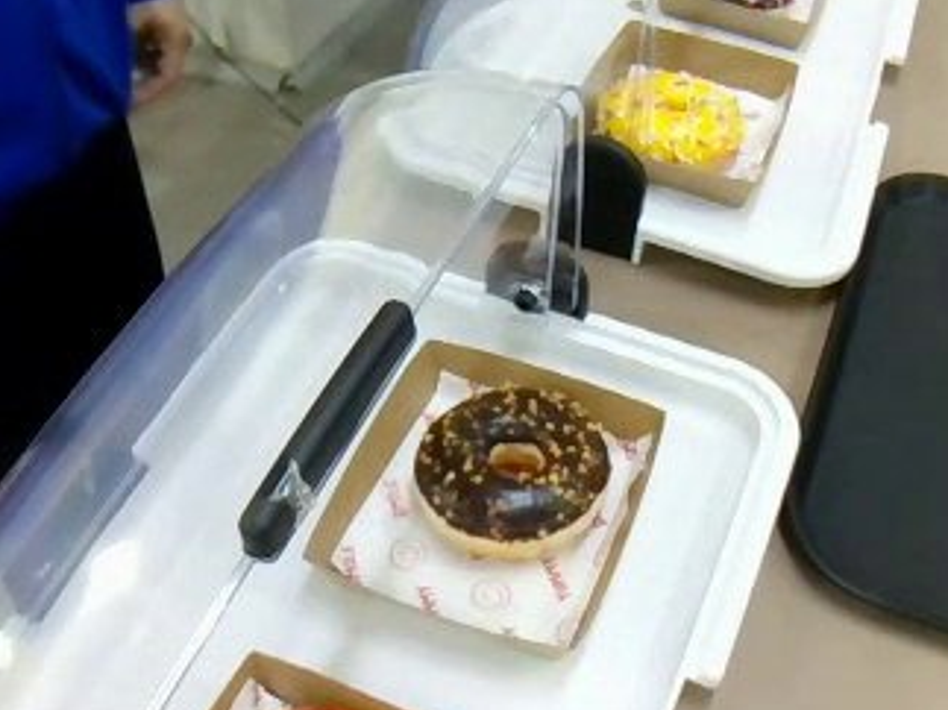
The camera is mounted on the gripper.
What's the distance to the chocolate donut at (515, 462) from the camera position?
20.0 in
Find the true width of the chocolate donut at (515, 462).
3.5 in
